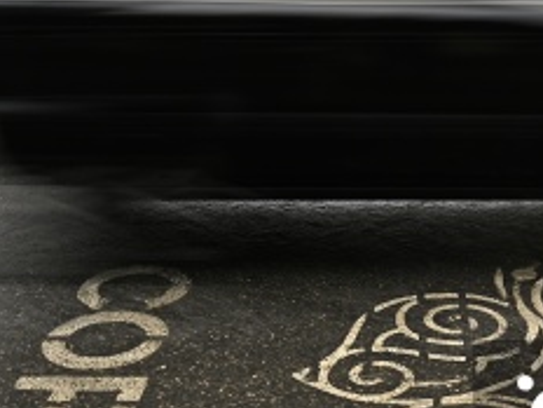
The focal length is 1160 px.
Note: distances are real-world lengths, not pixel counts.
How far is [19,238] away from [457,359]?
2278mm

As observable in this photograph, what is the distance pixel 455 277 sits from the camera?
4.87 meters

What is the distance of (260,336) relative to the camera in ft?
14.7

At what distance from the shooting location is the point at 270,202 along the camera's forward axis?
5.78 metres

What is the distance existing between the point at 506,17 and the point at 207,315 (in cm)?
179

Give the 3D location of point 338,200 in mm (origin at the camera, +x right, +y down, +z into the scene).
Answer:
(325, -17, 5638)

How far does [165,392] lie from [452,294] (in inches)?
51.2

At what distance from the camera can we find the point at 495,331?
4.39m

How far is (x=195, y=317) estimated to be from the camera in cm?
464

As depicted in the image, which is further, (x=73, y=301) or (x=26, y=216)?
(x=26, y=216)

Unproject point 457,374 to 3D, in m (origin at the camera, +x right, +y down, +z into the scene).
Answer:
(0.67, 0.61, 4.11)

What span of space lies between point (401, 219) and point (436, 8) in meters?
1.05

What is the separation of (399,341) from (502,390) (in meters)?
0.51

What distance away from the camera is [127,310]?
474 centimetres

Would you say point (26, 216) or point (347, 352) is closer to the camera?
point (347, 352)

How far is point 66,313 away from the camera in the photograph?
476cm

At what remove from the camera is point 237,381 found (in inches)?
164

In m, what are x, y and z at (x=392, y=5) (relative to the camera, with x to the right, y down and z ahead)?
(0.52, -0.85, 4.99)

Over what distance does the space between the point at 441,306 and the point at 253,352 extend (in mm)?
809

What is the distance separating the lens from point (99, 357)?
14.4 feet
